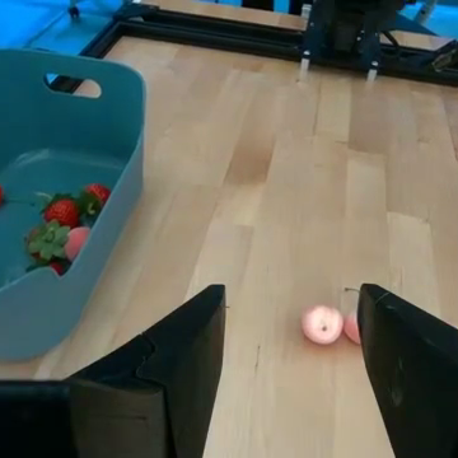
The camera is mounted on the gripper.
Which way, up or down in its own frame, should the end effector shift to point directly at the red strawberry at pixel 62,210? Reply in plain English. In the tool frame, the vertical direction toward the red strawberry at pixel 62,210 is down.
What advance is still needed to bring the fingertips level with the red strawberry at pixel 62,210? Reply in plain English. The approach-axis offset between the TCP and the red strawberry at pixel 62,210 is 11 inches.
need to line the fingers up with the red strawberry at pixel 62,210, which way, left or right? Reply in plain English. To reach the red strawberry at pixel 62,210, the hand has to go left.
